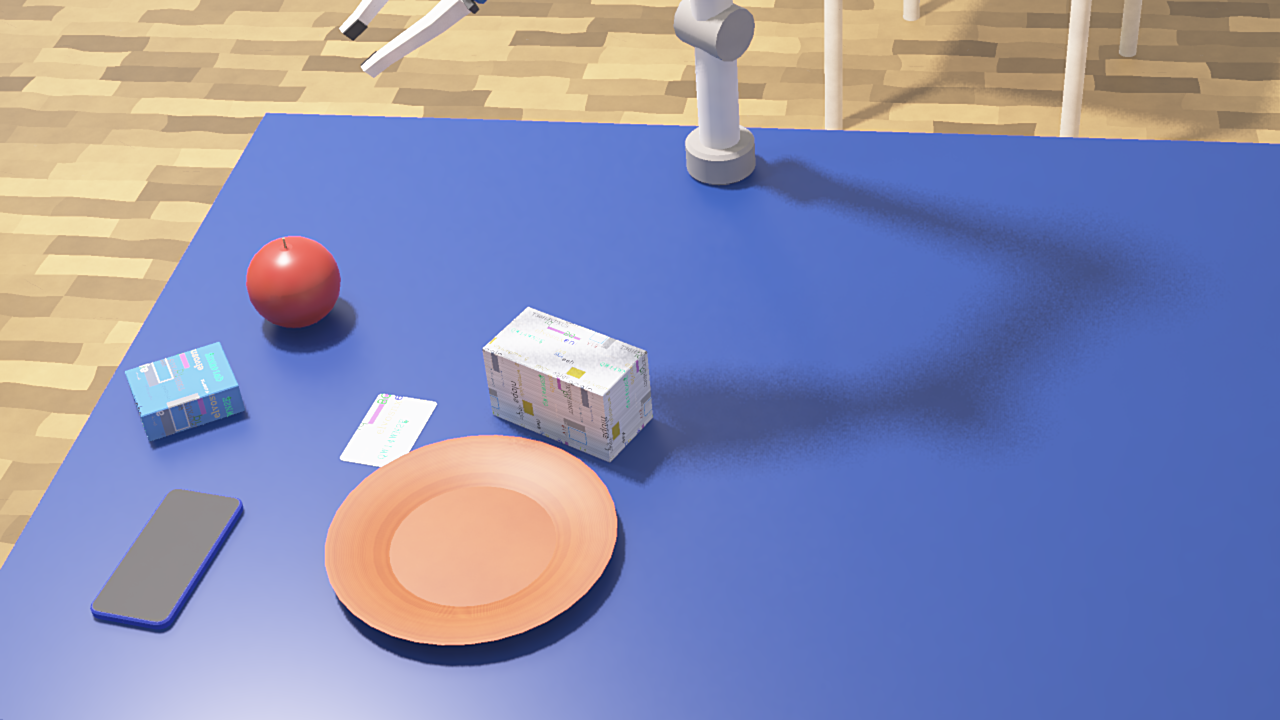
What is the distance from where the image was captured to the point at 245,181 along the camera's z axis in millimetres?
1882

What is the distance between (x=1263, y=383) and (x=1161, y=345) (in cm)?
9.1

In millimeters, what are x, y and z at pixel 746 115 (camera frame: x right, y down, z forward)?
(175, -401, 3052)

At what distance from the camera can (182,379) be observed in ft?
5.241

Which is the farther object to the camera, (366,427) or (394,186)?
(394,186)

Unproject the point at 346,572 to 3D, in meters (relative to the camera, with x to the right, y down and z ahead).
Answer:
(-0.225, 0.163, 1.428)

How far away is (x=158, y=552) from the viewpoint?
146.7 cm

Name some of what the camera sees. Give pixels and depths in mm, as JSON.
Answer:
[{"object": "phone", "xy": [167, 559], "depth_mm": 1460}, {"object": "box", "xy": [568, 383], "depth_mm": 1492}]

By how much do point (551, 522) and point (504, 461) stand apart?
0.255 ft

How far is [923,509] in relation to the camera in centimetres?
145.7

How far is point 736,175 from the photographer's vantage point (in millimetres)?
1811

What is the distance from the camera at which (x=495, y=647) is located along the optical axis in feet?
4.517

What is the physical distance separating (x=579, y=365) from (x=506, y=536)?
0.153 metres

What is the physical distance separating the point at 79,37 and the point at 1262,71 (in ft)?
6.837

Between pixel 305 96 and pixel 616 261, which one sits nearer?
pixel 616 261

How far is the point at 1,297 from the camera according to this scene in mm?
2805

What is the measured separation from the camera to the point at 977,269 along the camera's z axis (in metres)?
1.687

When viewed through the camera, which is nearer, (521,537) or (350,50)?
(521,537)
